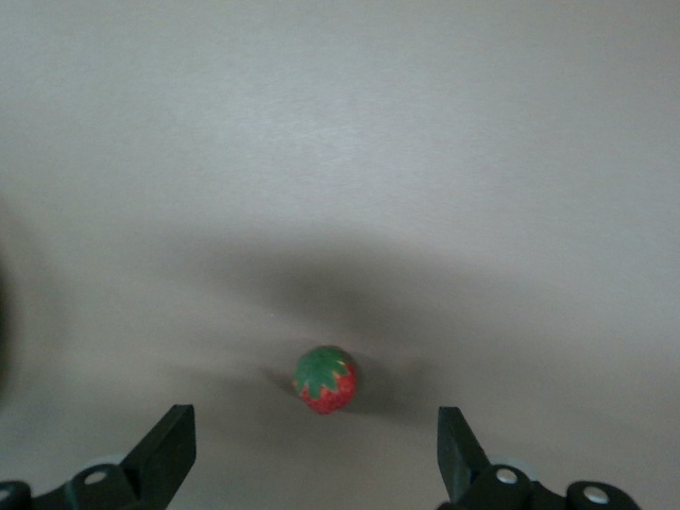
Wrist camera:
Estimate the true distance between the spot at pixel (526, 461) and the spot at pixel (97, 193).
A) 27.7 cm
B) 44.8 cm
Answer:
A) 27.7 cm
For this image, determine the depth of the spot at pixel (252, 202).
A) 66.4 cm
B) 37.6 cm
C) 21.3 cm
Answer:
C) 21.3 cm
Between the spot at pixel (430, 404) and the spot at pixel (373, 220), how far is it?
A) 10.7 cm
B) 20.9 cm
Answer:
A) 10.7 cm
